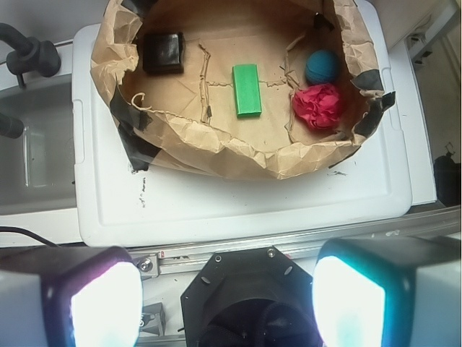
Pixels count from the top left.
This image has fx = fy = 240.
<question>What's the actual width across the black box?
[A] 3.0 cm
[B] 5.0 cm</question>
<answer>[B]</answer>
